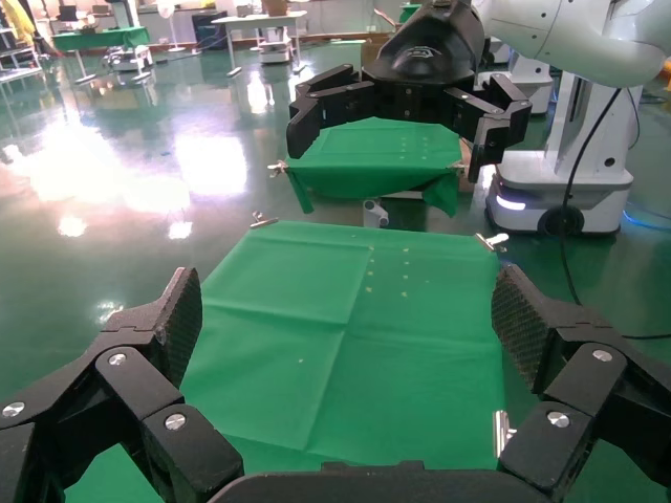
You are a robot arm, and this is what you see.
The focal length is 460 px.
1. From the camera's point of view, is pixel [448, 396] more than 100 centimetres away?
Nope
